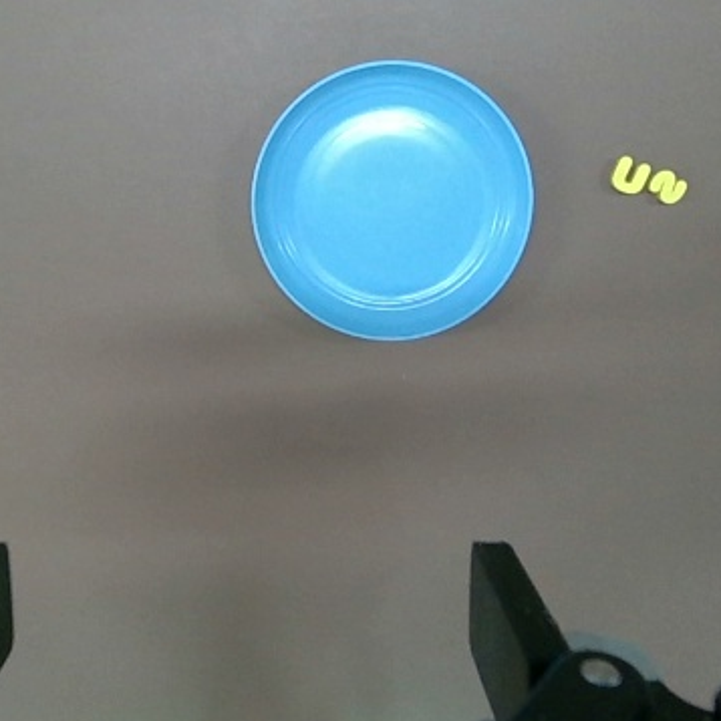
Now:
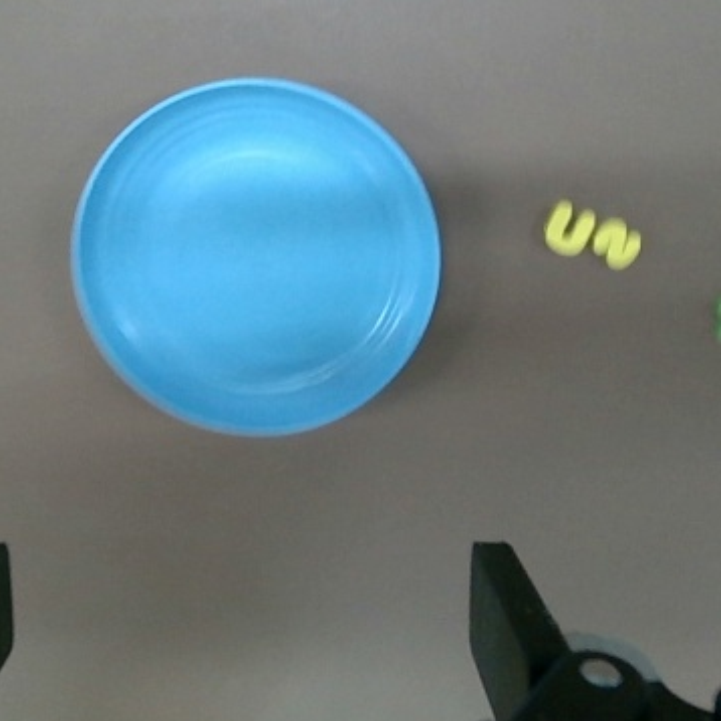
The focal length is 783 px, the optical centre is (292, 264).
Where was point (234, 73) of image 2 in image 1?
[373, 60]
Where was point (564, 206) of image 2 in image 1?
[626, 157]
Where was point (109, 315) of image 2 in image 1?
[276, 244]
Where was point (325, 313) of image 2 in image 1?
[441, 243]
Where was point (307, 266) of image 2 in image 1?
[427, 206]
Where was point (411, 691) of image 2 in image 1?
hidden
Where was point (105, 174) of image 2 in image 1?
[279, 133]
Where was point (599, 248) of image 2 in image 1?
[654, 189]
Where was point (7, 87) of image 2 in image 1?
[202, 73]
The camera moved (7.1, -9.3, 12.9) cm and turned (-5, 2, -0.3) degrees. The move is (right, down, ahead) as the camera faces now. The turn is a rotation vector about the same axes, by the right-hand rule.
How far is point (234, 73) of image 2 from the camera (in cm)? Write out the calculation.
Match in image 1: (373, 60)
Lens distortion: small
With the camera's turn undone = (373, 60) rotated by (5, -2, 0.3) degrees = (349, -14)
Shift in x = 349 - 234 = 115 px
Pixels from centre = 349 - 292 = 57 px
Depth = (focal length × move right - pixels from centre × move ahead) / shift = (783 × 7.1 - 57 × 12.9) / 115 = (5559.3 - 735.3) / 115 = 4824 / 115 = 41.9 cm
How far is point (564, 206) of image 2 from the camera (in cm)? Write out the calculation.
Match in image 1: (626, 157)
Lens distortion: small
With the camera's turn undone = (626, 157) rotated by (5, -2, 0.3) degrees = (600, 90)
Shift in y = 90 - 206 = -116 px
Pixels from centre = 90 - 264 = -174 px
Depth = (focal length × move down - pixels from centre × move ahead) / shift = (783 × (-9.3) - (-174) × 12.9) / (-116) = (-7281.9 - (-2244.6)) / (-116) = -5037.3 / (-116) = 43.4 cm
